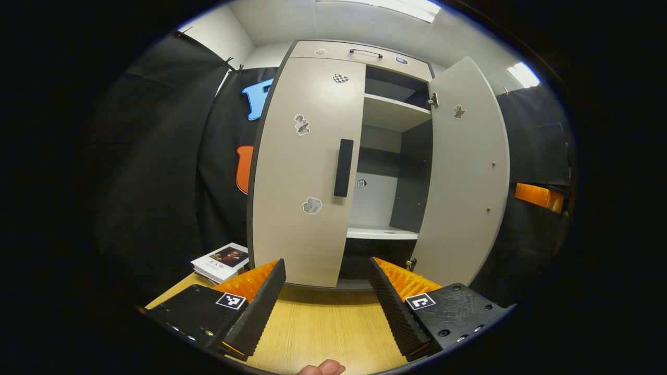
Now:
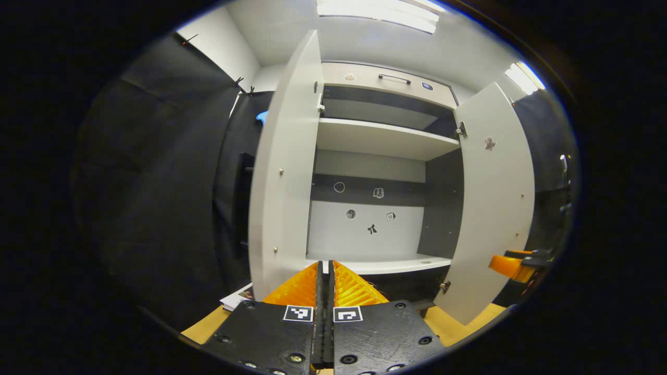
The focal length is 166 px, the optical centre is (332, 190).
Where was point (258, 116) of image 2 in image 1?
[244, 90]
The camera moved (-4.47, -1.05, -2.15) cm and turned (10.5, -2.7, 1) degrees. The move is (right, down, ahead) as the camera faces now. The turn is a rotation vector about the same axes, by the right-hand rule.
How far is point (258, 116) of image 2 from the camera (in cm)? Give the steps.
Same point in image 1: (244, 90)
Lens distortion: too large to triangulate
Depth ~ 70.2 cm
